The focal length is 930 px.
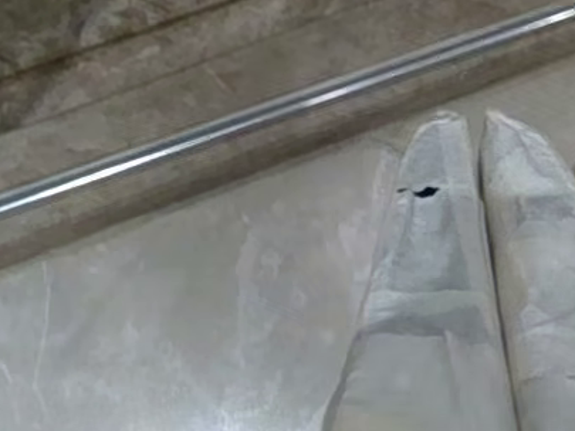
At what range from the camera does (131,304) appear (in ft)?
1.758

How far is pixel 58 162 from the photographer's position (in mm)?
534

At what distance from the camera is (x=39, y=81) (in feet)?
1.849

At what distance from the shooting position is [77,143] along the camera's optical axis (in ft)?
1.766

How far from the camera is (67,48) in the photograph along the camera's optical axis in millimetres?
569

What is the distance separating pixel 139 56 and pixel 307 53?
10.1 centimetres

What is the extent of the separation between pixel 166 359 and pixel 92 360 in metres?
0.040

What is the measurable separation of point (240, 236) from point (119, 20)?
153 mm

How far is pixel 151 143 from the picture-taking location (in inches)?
20.94

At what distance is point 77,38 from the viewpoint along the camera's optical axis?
1.870 ft

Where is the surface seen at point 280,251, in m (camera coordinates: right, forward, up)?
(-0.006, 0.539, -0.021)

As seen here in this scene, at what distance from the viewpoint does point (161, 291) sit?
1.760 ft

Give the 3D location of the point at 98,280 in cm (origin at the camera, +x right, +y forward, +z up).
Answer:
(-10.8, 54.0, -3.6)

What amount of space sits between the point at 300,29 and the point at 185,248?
148 mm

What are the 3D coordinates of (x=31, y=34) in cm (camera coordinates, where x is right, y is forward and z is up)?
(-15.5, 57.2, 10.9)

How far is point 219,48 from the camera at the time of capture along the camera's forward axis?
22.18 inches
